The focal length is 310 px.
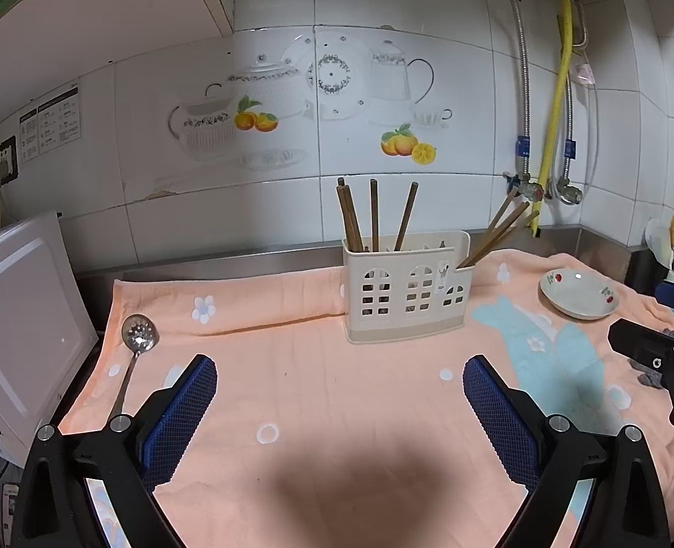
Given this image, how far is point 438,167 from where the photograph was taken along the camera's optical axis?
48.7cm

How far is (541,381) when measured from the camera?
329 mm

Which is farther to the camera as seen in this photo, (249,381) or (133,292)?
(133,292)

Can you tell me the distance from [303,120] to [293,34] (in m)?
0.144

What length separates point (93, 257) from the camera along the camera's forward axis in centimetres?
42.9

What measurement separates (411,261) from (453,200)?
0.678 feet

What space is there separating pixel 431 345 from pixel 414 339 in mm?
27

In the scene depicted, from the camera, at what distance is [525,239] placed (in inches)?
21.82

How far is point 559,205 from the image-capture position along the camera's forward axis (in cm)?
56.7

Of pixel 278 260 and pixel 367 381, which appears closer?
pixel 367 381

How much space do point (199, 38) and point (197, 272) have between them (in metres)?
0.372

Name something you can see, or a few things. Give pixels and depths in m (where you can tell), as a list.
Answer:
- peach towel [337,398]: 0.346 m
- cream plastic utensil holder [407,293]: 0.412 m
- white microwave [2,328]
- metal slotted spoon [137,343]: 0.412 m

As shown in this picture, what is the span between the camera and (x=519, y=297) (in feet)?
1.727

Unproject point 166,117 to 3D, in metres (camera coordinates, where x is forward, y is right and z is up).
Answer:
(0.371, -0.260, 0.236)

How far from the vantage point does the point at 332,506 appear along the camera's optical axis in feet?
0.717

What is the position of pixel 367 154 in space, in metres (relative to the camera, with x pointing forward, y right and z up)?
(0.458, 0.048, 0.189)

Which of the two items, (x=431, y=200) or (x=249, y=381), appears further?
(x=431, y=200)

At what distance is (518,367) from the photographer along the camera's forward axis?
0.363 m
